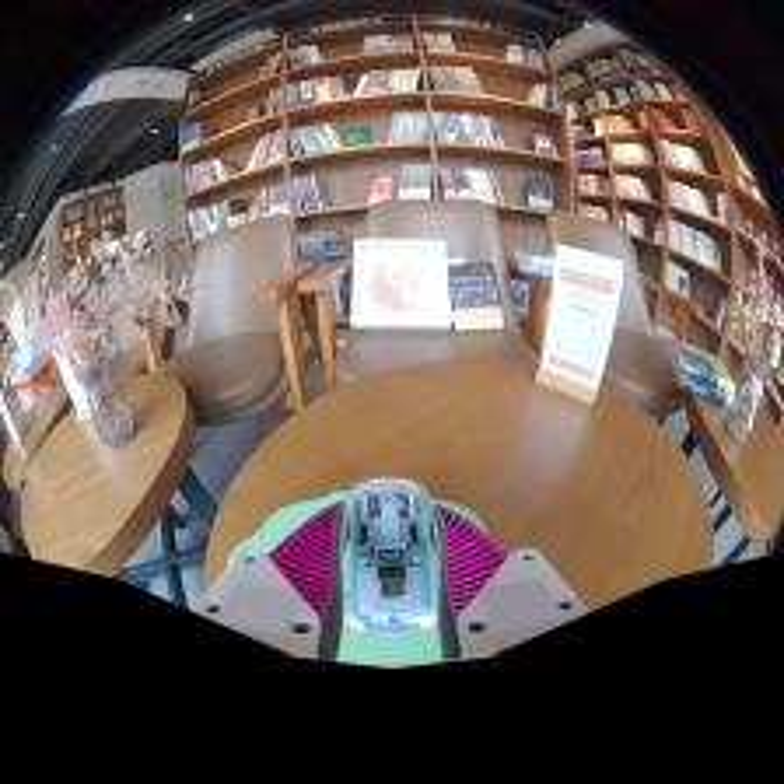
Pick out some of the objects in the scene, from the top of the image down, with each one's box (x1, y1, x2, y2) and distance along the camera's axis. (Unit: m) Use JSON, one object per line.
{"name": "book", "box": [346, 126, 371, 147], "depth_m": 1.419}
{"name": "book", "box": [368, 175, 392, 203], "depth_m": 1.686}
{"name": "book", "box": [525, 178, 553, 210], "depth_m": 1.488}
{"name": "brown leather chair", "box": [322, 200, 536, 388], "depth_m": 0.904}
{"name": "brown leather chair", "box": [550, 210, 686, 420], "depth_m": 0.658}
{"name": "brown leather chair", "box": [158, 217, 315, 424], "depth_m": 0.831}
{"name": "white framed picture", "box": [350, 238, 452, 329], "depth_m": 0.906}
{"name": "white sign", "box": [539, 245, 623, 402], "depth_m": 0.344}
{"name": "book", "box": [448, 262, 504, 332], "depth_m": 0.879}

